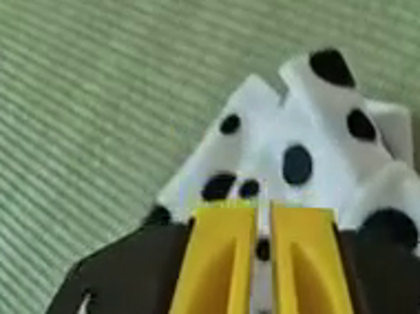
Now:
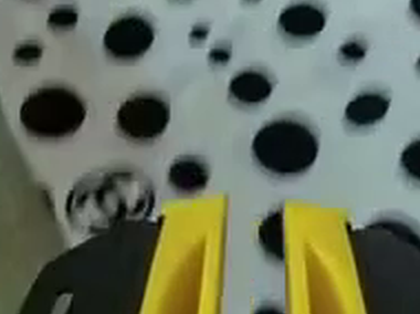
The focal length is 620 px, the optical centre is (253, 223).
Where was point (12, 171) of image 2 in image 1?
out of view
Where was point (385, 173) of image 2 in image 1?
out of view
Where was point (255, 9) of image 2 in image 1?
out of view
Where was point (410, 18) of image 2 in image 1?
out of view
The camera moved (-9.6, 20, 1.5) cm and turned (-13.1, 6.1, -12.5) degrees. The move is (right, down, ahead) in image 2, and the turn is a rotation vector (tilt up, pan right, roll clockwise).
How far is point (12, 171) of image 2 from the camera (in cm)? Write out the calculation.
Same point in image 1: out of view, so can't triangulate
Estimated depth ≈ 30.8 cm
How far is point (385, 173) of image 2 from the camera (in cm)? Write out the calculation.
Same point in image 1: out of view, so can't triangulate
Estimated depth ≈ 25.5 cm
